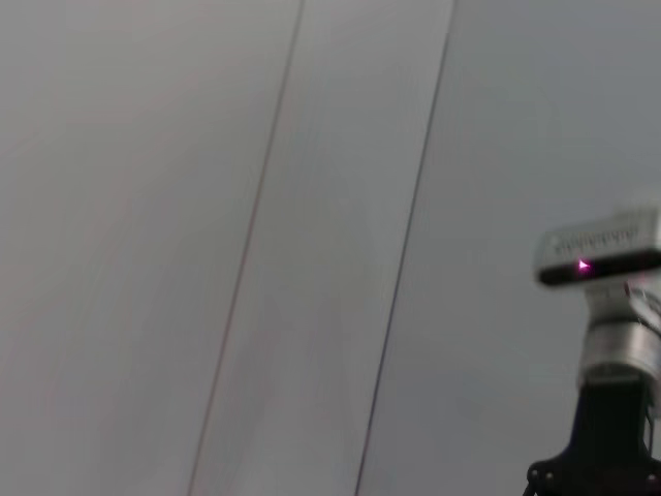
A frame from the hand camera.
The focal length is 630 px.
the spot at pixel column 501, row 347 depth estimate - 83.0 centimetres
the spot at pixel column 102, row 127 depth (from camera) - 43.4 centimetres
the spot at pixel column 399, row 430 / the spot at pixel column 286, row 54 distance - 52.6 centimetres
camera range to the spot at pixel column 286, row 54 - 60.0 centimetres
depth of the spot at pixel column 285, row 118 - 61.4 centimetres
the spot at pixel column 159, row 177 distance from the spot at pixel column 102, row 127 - 6.4 centimetres
